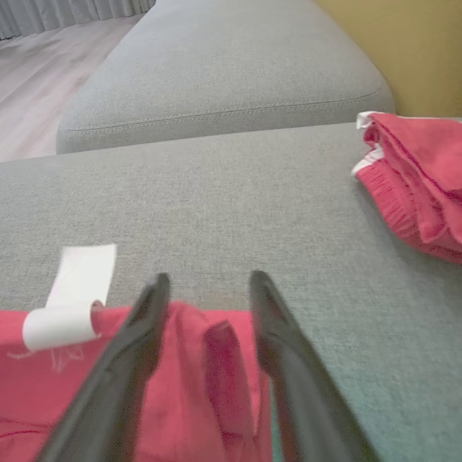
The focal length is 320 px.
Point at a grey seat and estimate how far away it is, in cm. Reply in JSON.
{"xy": [226, 66], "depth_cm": 50.4}
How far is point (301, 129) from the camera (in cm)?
32.7
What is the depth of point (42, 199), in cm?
27.5
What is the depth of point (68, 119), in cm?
51.4
